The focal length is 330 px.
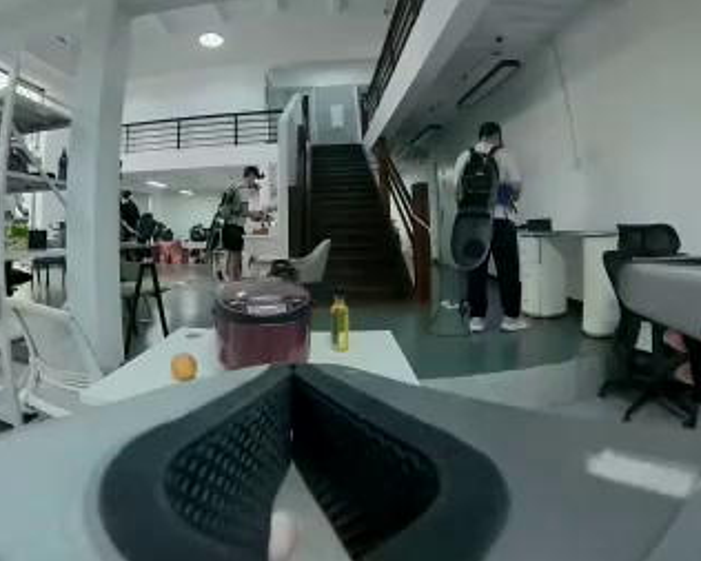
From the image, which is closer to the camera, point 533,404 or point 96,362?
point 96,362

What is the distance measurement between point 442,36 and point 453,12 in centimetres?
35.3

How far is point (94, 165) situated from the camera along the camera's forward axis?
55.17 inches

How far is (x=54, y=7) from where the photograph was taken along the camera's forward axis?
1.178m

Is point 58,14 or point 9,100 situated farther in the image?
point 58,14

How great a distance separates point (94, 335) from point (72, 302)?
9.29 inches

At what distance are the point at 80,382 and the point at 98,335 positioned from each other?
0.681 meters

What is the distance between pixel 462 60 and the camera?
3.033 meters

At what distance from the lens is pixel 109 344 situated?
1691 millimetres

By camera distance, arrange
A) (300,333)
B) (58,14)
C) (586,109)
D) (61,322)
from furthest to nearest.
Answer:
1. (586,109)
2. (58,14)
3. (61,322)
4. (300,333)

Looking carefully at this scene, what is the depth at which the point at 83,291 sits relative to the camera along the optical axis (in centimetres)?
151.8

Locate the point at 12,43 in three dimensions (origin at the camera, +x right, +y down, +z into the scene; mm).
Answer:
(-2499, -1665, 1268)

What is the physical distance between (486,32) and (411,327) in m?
2.737

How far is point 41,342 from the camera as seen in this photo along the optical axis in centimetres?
101.3

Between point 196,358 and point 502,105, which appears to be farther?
point 502,105

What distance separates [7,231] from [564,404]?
11.835 feet

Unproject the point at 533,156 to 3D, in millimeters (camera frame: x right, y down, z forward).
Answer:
(2010, -1229, 3309)

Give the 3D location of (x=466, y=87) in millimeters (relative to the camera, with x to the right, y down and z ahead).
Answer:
(1544, -2303, 3691)

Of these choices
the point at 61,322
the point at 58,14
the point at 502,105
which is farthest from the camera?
the point at 502,105

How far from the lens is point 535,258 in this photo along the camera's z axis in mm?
2852

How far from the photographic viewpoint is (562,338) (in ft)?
7.861

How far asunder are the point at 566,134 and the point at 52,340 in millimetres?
3933

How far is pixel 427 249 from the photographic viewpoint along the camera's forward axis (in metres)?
3.642
